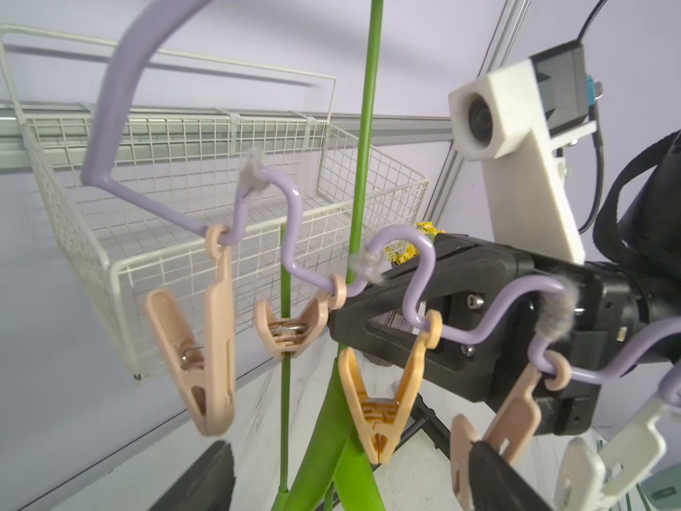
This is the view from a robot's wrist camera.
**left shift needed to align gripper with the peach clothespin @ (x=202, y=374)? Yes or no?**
yes

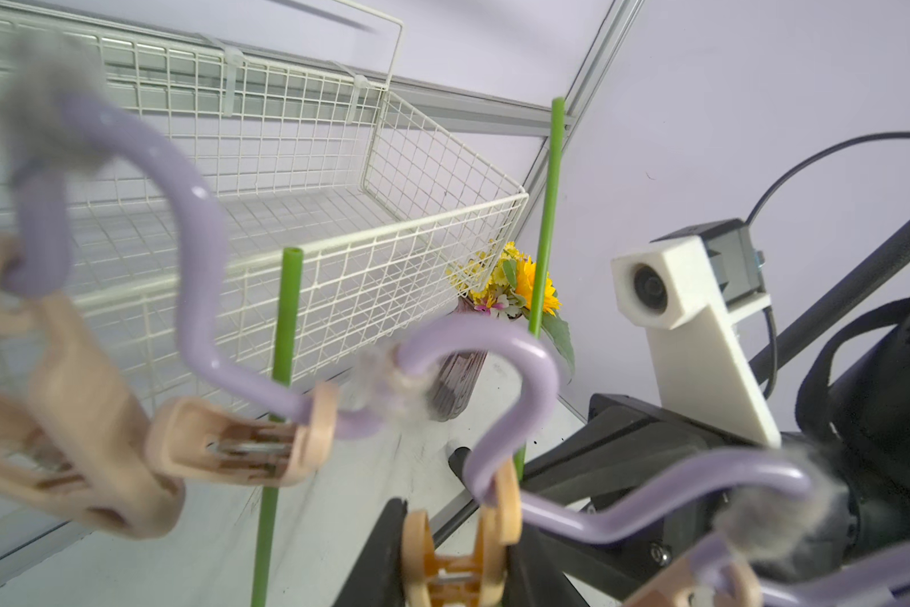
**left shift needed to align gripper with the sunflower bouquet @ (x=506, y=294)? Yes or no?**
no

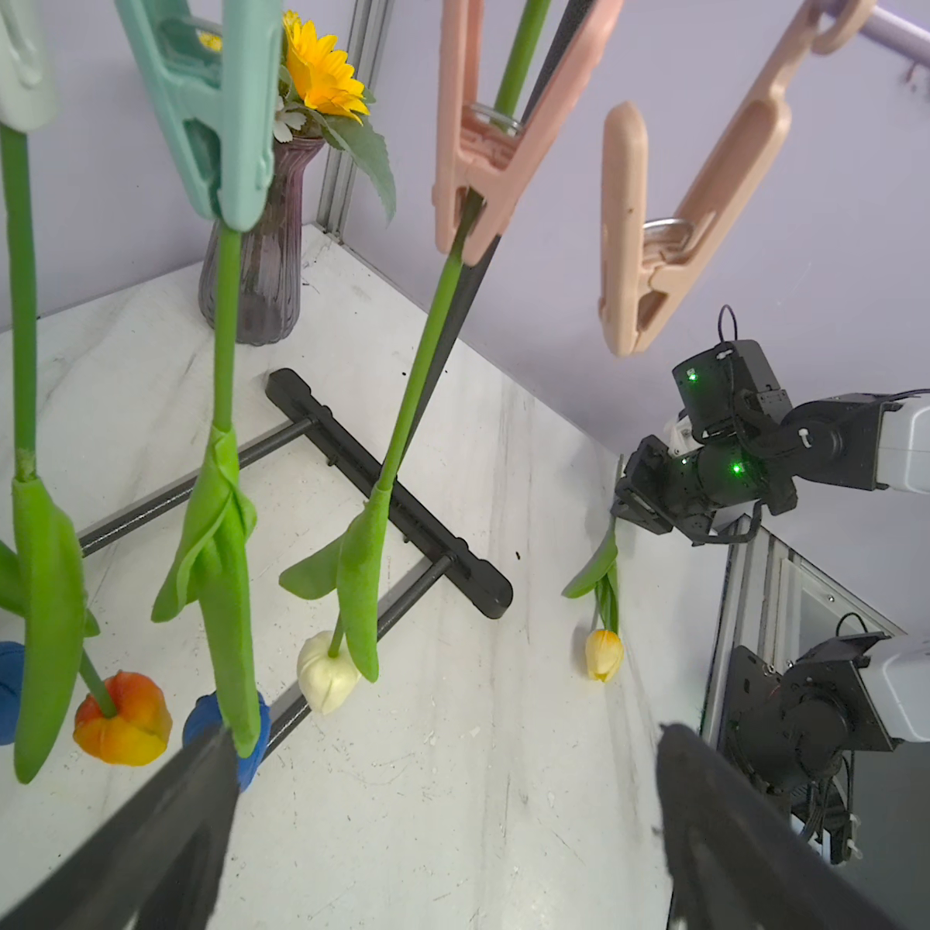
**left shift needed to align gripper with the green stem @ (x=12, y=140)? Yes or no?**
yes

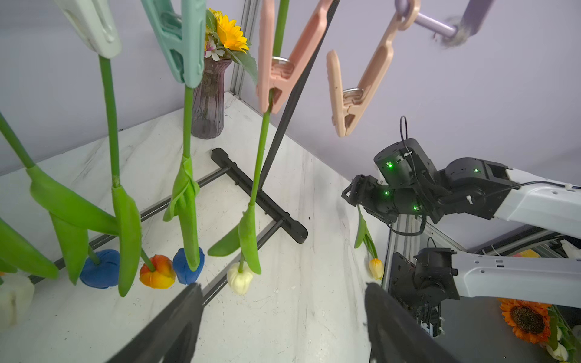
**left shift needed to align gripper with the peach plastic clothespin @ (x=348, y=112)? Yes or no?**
no

